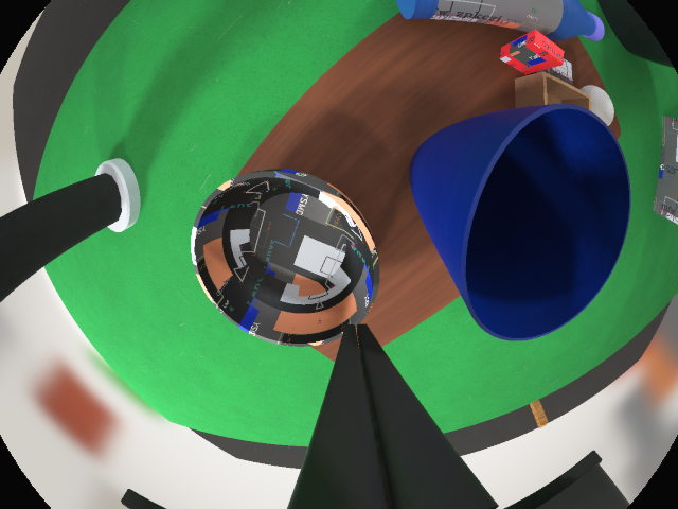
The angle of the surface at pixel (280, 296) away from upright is 35 degrees.
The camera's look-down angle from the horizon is 63 degrees.
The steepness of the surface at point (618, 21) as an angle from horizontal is 71 degrees.
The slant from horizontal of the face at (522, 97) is 90 degrees.
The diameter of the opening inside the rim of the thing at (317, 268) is 5.1 inches.
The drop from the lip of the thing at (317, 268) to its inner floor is 2.1 inches.
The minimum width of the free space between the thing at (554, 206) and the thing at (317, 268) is 1.2 inches.
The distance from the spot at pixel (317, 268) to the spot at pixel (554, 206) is 7.4 inches.
